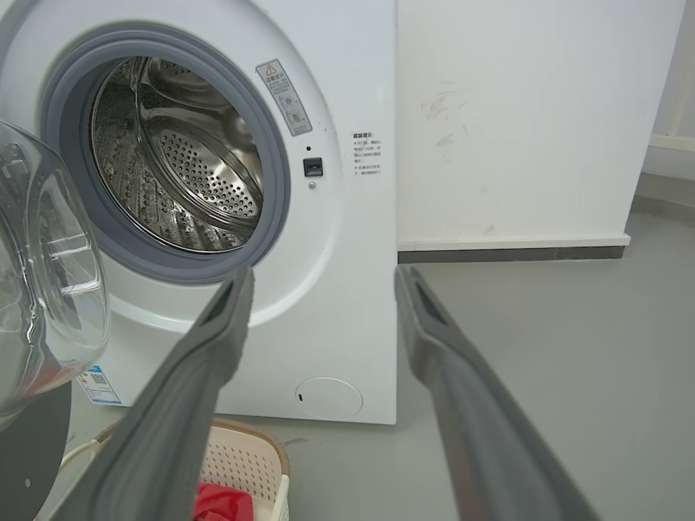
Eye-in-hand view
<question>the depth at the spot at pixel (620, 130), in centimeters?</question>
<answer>92.9</answer>
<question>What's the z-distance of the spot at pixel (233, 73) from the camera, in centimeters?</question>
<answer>38.2</answer>
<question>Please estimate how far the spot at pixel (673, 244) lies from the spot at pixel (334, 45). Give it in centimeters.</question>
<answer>130.4</answer>
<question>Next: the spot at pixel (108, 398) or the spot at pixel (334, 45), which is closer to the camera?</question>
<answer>spot at pixel (334, 45)</answer>
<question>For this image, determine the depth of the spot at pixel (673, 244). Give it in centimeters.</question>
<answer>114.7</answer>
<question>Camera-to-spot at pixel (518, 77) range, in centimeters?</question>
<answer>88.3</answer>
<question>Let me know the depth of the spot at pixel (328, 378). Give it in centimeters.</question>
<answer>58.8</answer>
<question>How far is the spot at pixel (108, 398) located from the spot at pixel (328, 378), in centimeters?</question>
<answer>46.5</answer>
